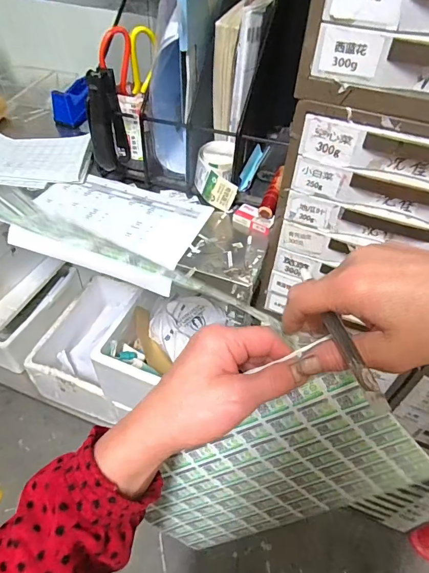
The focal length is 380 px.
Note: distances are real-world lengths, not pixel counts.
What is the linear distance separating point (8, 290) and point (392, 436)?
1.226 meters

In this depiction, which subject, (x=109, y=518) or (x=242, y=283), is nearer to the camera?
(x=109, y=518)

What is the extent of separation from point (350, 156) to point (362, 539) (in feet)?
3.865

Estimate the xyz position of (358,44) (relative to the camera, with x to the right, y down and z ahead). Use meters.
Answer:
(0.146, -0.246, 0.390)

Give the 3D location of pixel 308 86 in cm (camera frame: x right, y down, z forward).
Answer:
(10.7, -22.7, 43.7)

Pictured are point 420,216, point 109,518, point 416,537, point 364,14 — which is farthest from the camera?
point 416,537

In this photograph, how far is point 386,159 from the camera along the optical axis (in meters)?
0.462

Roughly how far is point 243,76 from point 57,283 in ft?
3.500

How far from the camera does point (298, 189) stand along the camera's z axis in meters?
0.527

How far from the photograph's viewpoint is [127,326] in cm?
104.5

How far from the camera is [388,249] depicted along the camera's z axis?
0.775ft

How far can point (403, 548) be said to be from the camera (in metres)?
1.143

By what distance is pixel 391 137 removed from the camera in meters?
0.432

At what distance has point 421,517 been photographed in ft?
3.382

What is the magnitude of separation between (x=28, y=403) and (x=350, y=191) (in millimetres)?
1288

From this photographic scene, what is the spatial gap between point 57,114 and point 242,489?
0.809 meters

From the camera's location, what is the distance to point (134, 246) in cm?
59.0

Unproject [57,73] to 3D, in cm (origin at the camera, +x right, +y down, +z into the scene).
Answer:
(-38.1, -51.5, 92.7)

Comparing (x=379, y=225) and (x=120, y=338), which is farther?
(x=120, y=338)

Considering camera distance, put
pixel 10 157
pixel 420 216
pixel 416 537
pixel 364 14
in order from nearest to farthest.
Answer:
pixel 364 14
pixel 420 216
pixel 10 157
pixel 416 537

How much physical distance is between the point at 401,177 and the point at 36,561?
50.7 cm

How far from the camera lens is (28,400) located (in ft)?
4.385

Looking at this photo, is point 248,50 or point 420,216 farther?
point 248,50
